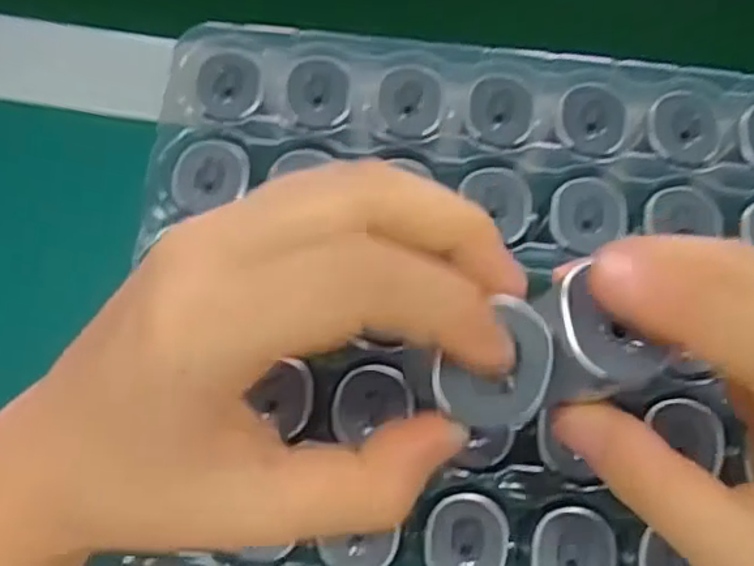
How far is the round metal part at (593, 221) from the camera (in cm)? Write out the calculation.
Endpoints: (548, 216), (627, 216)
True size ≈ 2.9 cm
Size in the image = 627 − 548 = 79 px
Focal length ≈ 740 px
Depth = focal length × true size / size in the image = 740 × 2.9 / 79 = 27.2 cm
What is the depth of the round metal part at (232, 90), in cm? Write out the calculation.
Endpoints: (228, 52), (228, 120)
True size ≈ 2.6 cm
Size in the image = 120 − 52 = 68 px
Depth = focal length × true size / size in the image = 740 × 2.6 / 68 = 28.3 cm
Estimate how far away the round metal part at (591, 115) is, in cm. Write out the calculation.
Endpoints: (591, 83), (591, 156)
True size ≈ 2.8 cm
Size in the image = 156 − 83 = 73 px
Depth = focal length × true size / size in the image = 740 × 2.8 / 73 = 28.4 cm
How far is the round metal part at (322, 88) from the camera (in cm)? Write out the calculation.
Endpoints: (318, 56), (318, 129)
True size ≈ 2.8 cm
Size in the image = 129 − 56 = 73 px
Depth = focal length × true size / size in the image = 740 × 2.8 / 73 = 28.4 cm
